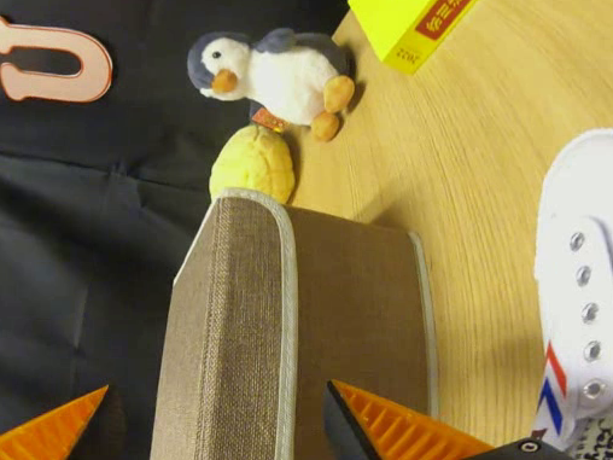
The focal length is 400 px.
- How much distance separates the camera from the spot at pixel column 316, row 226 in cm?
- About 29.1 cm
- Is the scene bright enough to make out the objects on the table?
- Yes, the objects on the table are well lit and easy to make out.
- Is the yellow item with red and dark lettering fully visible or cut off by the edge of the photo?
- It is cut off by the top edge of the photo.
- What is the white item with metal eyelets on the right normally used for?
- It looks like a shoe, which is worn on the foot for walking.
